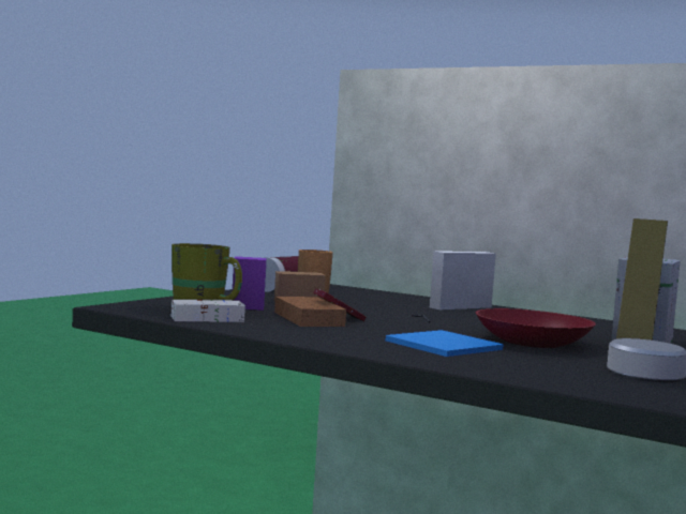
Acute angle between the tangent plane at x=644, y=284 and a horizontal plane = 72 deg
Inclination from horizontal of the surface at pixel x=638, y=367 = 90 deg
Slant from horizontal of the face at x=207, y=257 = 87 deg
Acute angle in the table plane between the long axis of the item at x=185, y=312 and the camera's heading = 71 deg
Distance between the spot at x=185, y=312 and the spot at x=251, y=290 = 16cm
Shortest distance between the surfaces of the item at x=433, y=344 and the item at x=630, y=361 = 13cm
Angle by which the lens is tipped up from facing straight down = 85 deg
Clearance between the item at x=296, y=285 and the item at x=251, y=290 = 5cm
